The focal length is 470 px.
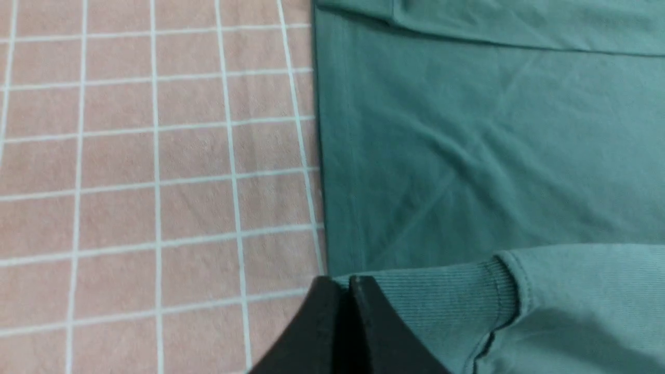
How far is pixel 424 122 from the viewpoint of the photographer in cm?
33.4

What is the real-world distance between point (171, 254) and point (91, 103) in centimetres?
12.3

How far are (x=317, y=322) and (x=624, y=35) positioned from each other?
404 mm

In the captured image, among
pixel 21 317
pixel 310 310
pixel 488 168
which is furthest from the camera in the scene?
pixel 488 168

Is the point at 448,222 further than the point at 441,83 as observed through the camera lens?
No

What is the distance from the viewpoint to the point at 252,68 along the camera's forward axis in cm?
34.4

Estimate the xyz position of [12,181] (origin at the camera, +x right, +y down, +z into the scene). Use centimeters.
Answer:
(-20.0, -0.7, 29.2)

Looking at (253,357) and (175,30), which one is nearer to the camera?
(253,357)

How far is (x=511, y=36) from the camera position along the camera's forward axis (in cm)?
37.2

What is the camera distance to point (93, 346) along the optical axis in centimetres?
26.0

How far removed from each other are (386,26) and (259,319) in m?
0.238

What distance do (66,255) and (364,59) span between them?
23.9 cm

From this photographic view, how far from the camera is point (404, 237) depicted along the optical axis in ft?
0.984

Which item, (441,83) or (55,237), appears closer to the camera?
(55,237)

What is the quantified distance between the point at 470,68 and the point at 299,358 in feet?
1.061

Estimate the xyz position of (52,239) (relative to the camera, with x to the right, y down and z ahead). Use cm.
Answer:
(-16.8, 2.8, 28.0)

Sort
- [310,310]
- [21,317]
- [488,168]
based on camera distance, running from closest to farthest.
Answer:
1. [310,310]
2. [21,317]
3. [488,168]

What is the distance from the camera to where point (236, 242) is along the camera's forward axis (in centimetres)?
29.1

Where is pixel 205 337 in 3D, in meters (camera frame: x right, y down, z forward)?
(-0.073, 0.083, 0.268)

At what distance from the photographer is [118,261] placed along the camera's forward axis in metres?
0.279

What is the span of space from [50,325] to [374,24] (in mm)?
298

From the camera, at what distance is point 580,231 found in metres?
0.312

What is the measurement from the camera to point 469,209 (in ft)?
1.018
